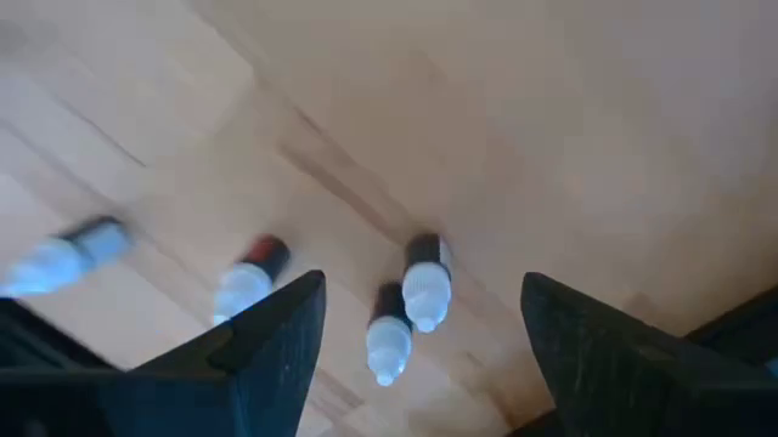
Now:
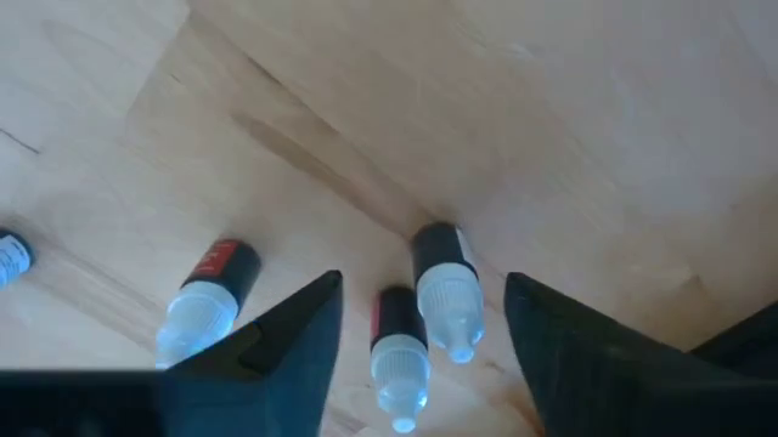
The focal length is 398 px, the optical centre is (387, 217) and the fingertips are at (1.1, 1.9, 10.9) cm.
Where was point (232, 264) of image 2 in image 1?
[268, 252]
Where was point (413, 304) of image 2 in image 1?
[401, 293]
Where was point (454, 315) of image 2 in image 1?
[428, 303]
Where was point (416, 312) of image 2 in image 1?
[402, 300]
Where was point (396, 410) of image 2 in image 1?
[380, 370]
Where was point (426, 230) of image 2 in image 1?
[416, 238]
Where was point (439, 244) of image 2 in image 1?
[422, 249]
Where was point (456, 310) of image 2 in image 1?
[430, 299]
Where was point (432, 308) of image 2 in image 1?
[412, 297]
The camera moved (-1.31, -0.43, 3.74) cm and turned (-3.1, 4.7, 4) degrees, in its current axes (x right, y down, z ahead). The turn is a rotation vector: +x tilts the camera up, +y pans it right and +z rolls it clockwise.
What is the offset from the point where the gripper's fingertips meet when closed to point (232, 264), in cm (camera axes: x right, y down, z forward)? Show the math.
Match in image 1: (268, 252)
Lens distortion: small
Corrected for the turn = (268, 252) rotated by (3.1, -4.7, -4) degrees = (234, 241)
Shift in y = 241 - 264 = -23 px
Pixels from centre = 241 - 217 = 24 px
Depth = (focal length × move down - pixels from centre × move ahead) / shift = (398 × (-0.43) - 24 × 3.74) / (-23) = (-171.14 - 89.76) / (-23) = -260.9 / (-23) = 11.3 cm
Right of the camera = (x - centre x) × depth / focal length = (232 - 387) × 11.3 / 398 = -4.4 cm
Down from the camera = (y - centre y) × depth / focal length = (264 - 217) × 11.3 / 398 = 1.3 cm
Offset = (right, down, depth) - fingertips = (-4.4, 1.3, 11.3) - (1.1, 1.9, 10.9) = (-5.5, -0.6, 0.4) cm
Between the fingers? no
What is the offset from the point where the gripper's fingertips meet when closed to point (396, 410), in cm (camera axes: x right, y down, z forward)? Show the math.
Match in image 1: (380, 370)
Lens distortion: small
Corrected for the turn = (380, 370) rotated by (3.1, -4.7, -4) degrees = (357, 348)
Shift in y = 348 - 410 = -62 px
Pixels from centre = 348 - 217 = 131 px
Depth = (focal length × move down - pixels from centre × move ahead) / shift = (398 × (-0.43) - 131 × 3.74) / (-62) = (-171.14 - 489.94) / (-62) = -661.08 / (-62) = 10.7 cm
Right of the camera = (x - centre x) × depth / focal length = (396 - 387) × 10.7 / 398 = 0.2 cm
Down from the camera = (y - centre y) × depth / focal length = (410 - 217) × 10.7 / 398 = 5.2 cm
Offset = (right, down, depth) - fingertips = (0.2, 5.2, 10.7) - (1.1, 1.9, 10.9) = (-0.9, 3.3, -0.2) cm
Between the fingers? no
